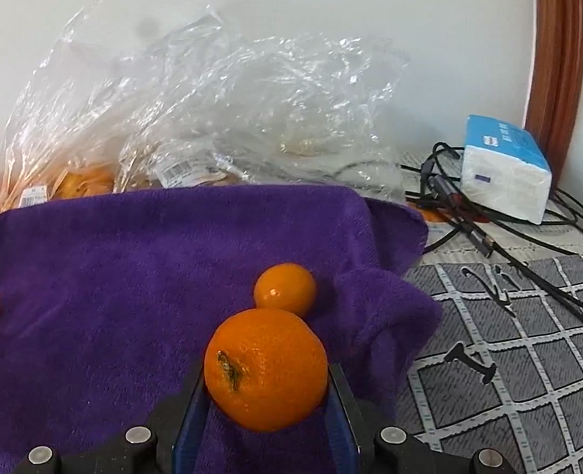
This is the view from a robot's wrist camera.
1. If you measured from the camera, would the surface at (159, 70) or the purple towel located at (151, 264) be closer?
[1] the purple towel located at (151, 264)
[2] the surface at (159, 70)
[1] the purple towel located at (151, 264)
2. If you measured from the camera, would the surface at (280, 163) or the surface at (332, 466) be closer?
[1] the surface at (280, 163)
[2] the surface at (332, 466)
[2] the surface at (332, 466)
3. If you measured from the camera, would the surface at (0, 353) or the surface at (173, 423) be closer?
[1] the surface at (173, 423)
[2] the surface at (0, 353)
[1] the surface at (173, 423)
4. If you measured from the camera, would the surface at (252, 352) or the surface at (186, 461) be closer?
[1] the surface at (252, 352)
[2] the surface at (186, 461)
[2] the surface at (186, 461)
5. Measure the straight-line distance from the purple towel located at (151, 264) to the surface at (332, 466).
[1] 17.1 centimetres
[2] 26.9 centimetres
[1] 17.1 centimetres
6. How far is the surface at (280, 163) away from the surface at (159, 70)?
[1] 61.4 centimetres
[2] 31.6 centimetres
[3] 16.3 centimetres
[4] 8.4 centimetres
[3] 16.3 centimetres
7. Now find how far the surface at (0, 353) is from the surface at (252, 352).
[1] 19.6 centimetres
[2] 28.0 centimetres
[1] 19.6 centimetres
